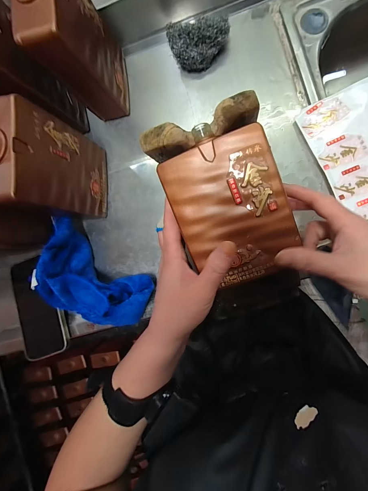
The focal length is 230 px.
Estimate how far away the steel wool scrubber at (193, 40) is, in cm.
34.2
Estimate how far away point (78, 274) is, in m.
0.30
